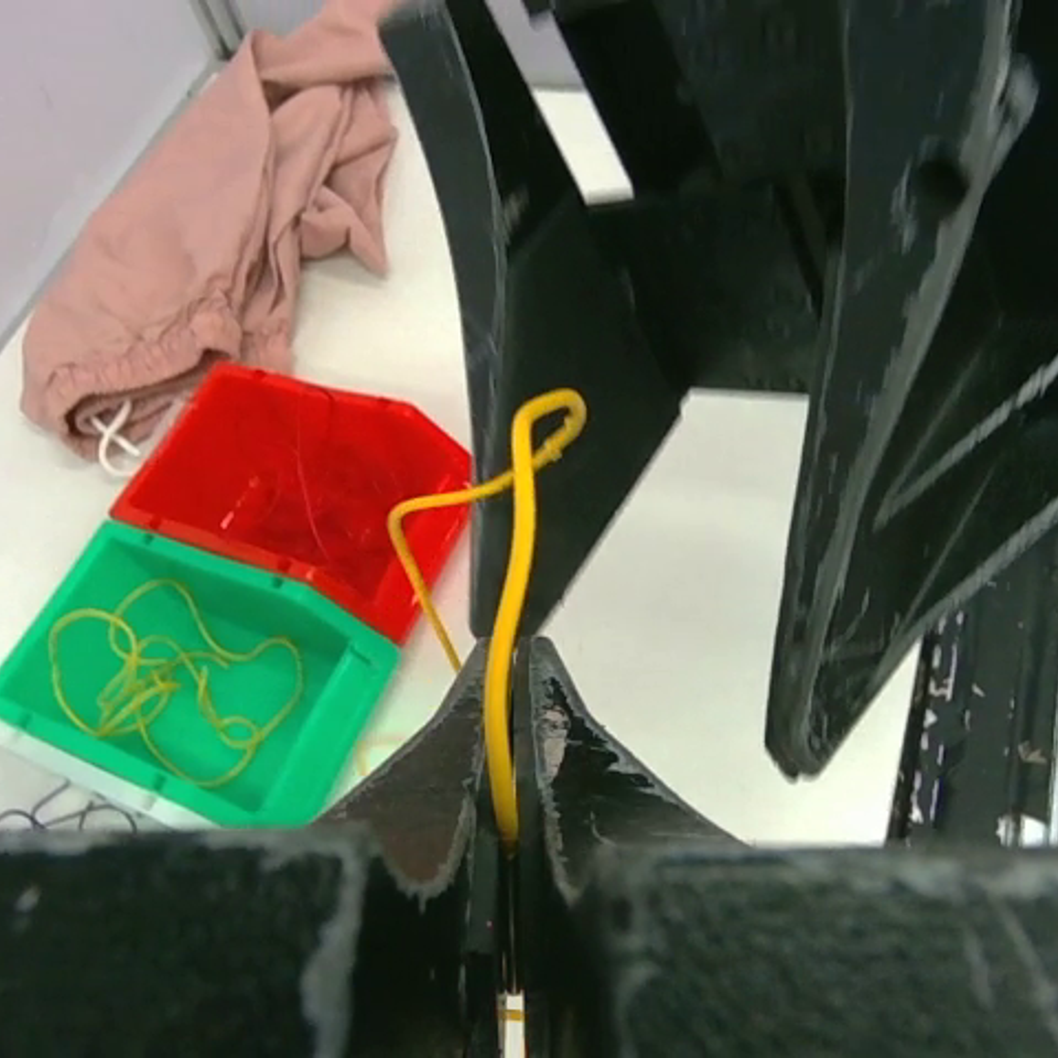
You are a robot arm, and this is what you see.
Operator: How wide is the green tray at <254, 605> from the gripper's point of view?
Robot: 11.9 centimetres
